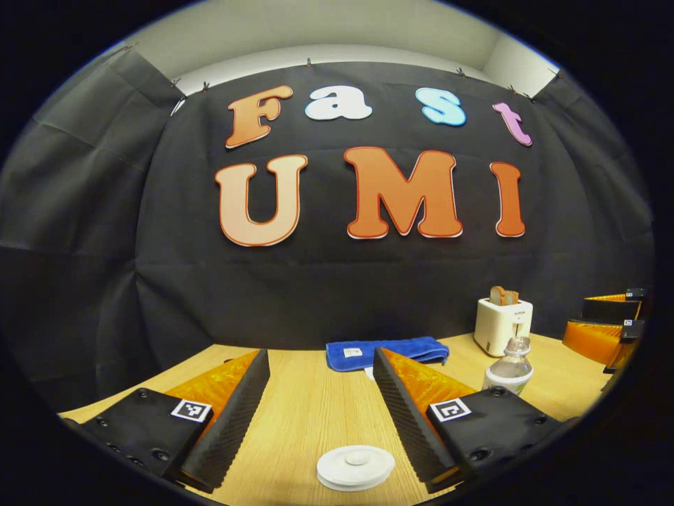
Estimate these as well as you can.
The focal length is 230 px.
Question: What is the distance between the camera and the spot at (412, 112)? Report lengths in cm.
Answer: About 66.6 cm

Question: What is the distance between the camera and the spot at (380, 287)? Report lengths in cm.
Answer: About 65.7 cm

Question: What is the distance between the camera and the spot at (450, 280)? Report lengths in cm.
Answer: About 63.1 cm

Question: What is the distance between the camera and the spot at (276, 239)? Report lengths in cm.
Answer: About 64.8 cm

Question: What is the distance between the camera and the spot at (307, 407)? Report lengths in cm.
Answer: About 34.8 cm

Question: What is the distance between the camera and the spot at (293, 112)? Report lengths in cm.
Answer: About 65.1 cm

